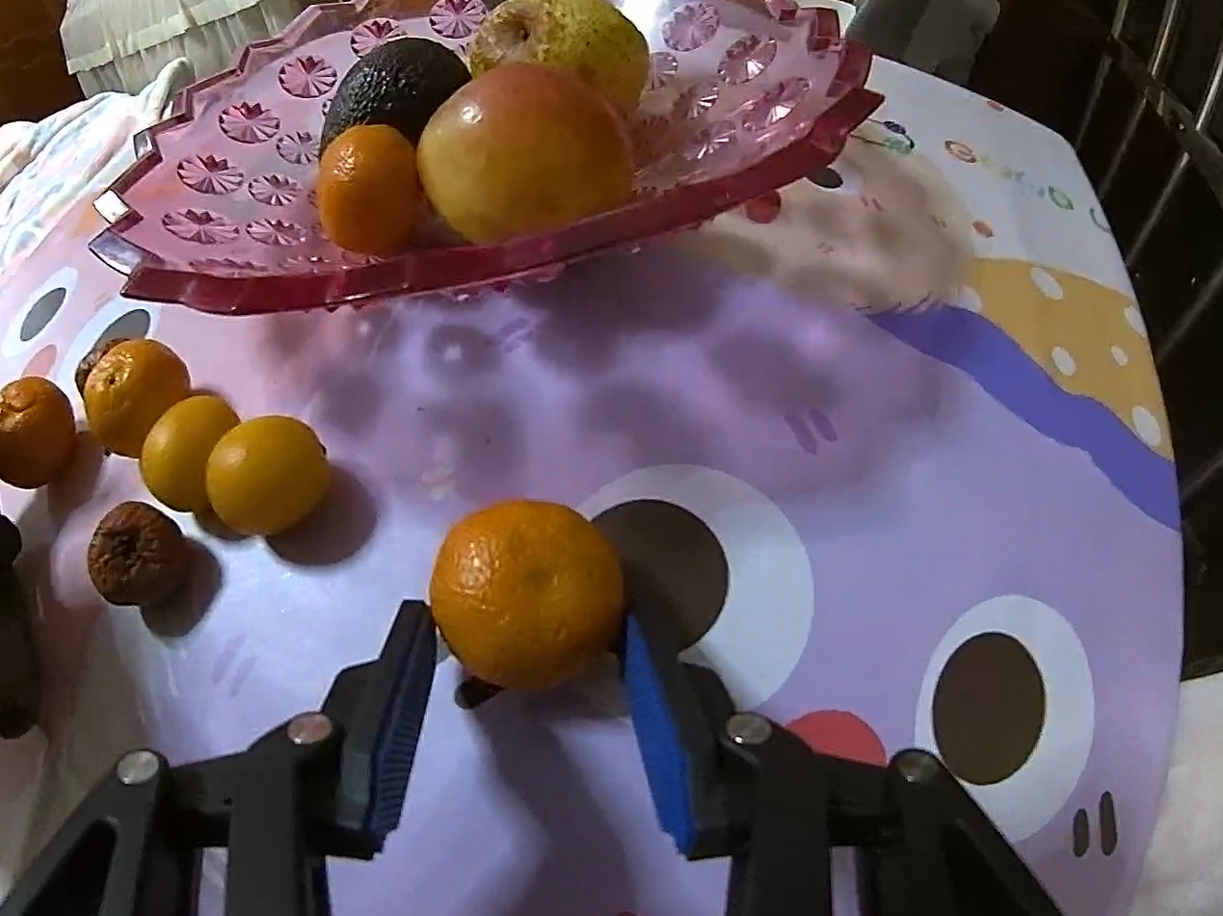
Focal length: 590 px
- Poking the apple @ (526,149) so it drifts toward the brown shrivelled fruit @ (136,558): left or right side, as the camera sees it?
- Right.
- Dragging both straight at the camera, does the avocado reach it before the orange @ (526,592)?
- No.
- Which side of the photo is the avocado on, right or left?
- Left.
- With pixel columns counted from the left edge, is the centre column minus the avocado's column negative or positive?
- Positive.
- Poking the brown shrivelled fruit @ (136,558) so it moves away from the image's vertical centre line: right or left side?
- Right.
- If a loop walks image rows from top to bottom, which of the apple or the orange @ (526,592) does it hit last?
- The orange.
